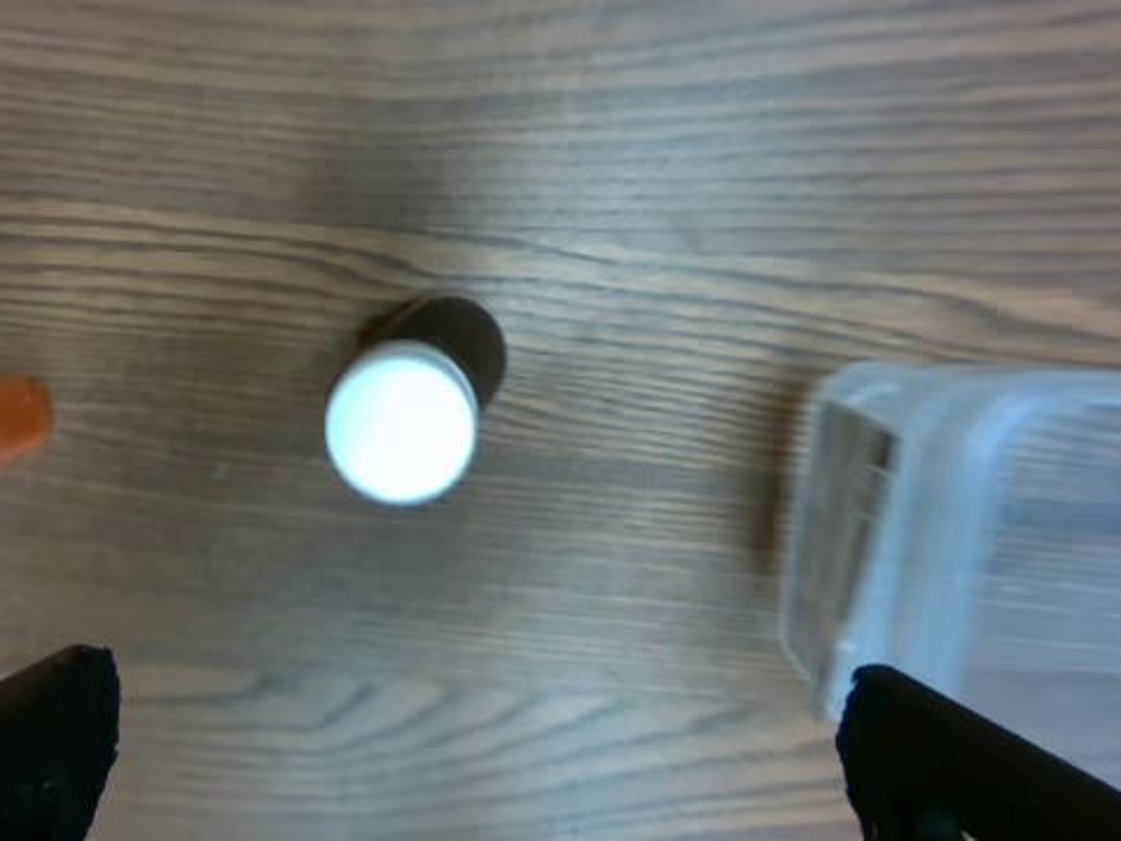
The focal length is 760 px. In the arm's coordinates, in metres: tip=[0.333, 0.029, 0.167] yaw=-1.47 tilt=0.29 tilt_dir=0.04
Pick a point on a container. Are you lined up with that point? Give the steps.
Container: at (1005, 517)
Spot straight below the gripper: (465, 438)
Offset right in the image: about 0.194 m
Offset up in the image: about -0.027 m
Image right, in the arm's axes = (cos(yaw), sin(yaw)) = (cos(-1.47), sin(-1.47)) = (0.101, -0.995)
Image up, in the arm's axes = (-sin(yaw), cos(yaw)) = (0.995, 0.101)
Move = offset right * image right + offset up * image up = 0.194 * (0.101, -0.995) + (-0.027) * (0.995, 0.101) = (-0.007, -0.196) m
Target = tip + move = (0.333, 0.029) + (-0.007, -0.196) = (0.326, -0.167) m
Distance to move = sqrt((-0.007)^2 + (-0.196)^2) = 0.196 m
Lined up (within 0.02 m)? 0.196 >= 0.02, so no
